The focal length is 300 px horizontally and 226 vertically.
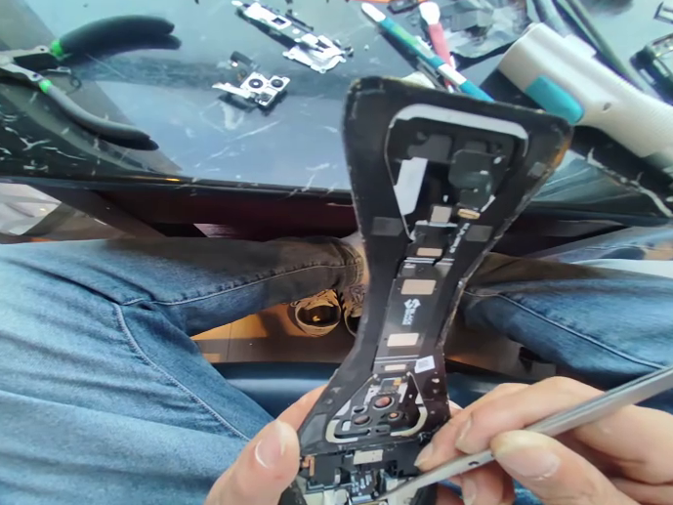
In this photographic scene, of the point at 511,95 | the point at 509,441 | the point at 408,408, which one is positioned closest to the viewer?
the point at 509,441

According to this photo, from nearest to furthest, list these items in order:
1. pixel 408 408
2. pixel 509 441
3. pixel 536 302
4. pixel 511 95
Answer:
1. pixel 509 441
2. pixel 408 408
3. pixel 511 95
4. pixel 536 302

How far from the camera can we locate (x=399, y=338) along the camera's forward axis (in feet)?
0.351

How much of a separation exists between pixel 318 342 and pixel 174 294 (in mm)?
550

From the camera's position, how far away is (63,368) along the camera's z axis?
17.5 cm

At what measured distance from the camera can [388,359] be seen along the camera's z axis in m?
0.108

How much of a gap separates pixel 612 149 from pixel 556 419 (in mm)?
243

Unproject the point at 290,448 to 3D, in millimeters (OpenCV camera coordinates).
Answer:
(-17, 93, 96)

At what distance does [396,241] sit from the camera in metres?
0.097

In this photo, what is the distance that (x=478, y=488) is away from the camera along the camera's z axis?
107 mm

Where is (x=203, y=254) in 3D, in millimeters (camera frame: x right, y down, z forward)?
(-136, 3, 304)

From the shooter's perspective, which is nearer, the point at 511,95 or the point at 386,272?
the point at 386,272

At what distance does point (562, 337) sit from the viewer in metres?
0.265

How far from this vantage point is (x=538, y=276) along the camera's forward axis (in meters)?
0.338

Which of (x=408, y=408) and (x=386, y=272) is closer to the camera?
(x=386, y=272)

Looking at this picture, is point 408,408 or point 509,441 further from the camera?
point 408,408

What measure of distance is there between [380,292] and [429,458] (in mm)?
98

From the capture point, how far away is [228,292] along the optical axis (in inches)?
11.82

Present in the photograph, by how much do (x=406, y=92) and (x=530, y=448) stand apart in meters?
0.142

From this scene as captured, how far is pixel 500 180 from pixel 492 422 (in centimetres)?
11.1

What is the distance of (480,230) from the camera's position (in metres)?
0.105

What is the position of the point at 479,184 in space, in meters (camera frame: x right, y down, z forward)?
(0.035, -0.022, 0.084)

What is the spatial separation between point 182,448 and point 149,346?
0.329 ft
